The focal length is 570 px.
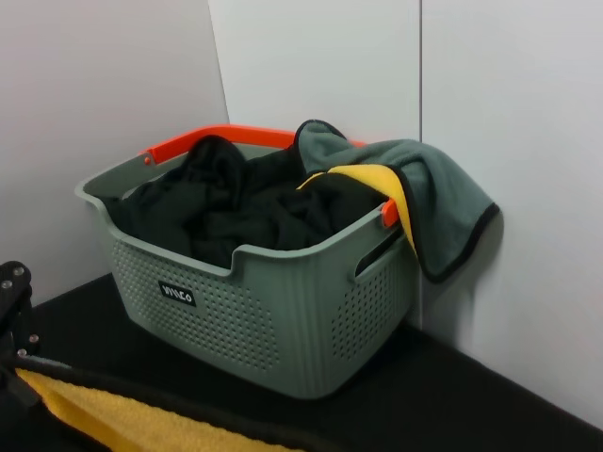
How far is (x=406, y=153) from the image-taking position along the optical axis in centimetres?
64.6

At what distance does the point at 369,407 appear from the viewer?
589mm

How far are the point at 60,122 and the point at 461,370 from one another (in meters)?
0.619

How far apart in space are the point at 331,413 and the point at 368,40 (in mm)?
416

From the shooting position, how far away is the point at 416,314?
0.756 meters

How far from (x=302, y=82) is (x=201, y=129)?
18.4 cm

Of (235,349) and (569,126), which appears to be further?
(235,349)

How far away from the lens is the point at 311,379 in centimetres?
58.6

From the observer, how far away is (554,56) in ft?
1.637

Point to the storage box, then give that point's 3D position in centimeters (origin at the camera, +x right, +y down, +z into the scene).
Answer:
(264,291), at (-4.2, 6.1, 54.8)

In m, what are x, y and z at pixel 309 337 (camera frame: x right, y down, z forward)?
(0.002, 0.108, 0.560)

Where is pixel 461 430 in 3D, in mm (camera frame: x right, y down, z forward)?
(147, 195, 552)

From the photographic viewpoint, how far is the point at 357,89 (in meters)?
0.704

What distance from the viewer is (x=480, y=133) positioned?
58.8 cm

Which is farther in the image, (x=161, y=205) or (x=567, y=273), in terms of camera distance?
(x=161, y=205)

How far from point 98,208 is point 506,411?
490mm

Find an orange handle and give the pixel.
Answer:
(236, 137)

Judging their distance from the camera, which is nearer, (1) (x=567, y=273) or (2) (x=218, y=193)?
(1) (x=567, y=273)

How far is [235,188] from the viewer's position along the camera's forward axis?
0.793m
